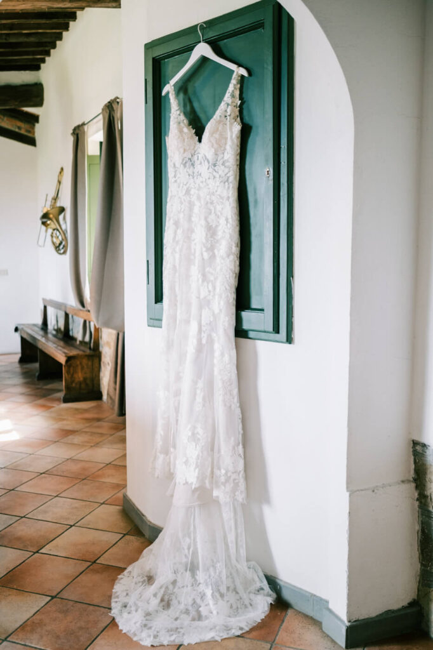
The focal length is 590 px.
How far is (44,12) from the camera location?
20.6ft

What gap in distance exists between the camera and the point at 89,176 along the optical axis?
20.9ft

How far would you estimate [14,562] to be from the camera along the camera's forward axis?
2803 mm

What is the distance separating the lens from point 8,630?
2266mm

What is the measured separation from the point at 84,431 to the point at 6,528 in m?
1.76

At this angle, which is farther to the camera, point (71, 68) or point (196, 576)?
point (71, 68)

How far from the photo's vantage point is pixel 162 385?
2713 mm

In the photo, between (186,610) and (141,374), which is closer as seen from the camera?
(186,610)

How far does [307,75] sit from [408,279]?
85 cm

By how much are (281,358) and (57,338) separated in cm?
503

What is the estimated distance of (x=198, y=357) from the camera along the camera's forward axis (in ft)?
8.21

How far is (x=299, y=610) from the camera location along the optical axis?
7.83ft

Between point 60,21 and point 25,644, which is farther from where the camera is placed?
point 60,21

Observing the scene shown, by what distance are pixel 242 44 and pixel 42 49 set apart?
19.7ft

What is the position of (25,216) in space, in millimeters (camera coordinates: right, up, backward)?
(-2909, 1655, -8961)

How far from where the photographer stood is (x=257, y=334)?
7.97ft

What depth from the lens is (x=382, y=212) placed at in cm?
211

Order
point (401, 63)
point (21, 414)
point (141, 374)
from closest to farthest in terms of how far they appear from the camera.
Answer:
point (401, 63), point (141, 374), point (21, 414)

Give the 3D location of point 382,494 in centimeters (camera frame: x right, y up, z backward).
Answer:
(62, -63, -221)

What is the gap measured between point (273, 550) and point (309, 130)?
1.70 m

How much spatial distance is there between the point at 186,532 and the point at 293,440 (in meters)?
0.63

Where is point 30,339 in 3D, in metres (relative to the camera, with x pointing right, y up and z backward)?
(-2.34, -0.19, -7.42)

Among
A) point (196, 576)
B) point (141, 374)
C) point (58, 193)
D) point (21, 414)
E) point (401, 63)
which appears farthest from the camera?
point (58, 193)
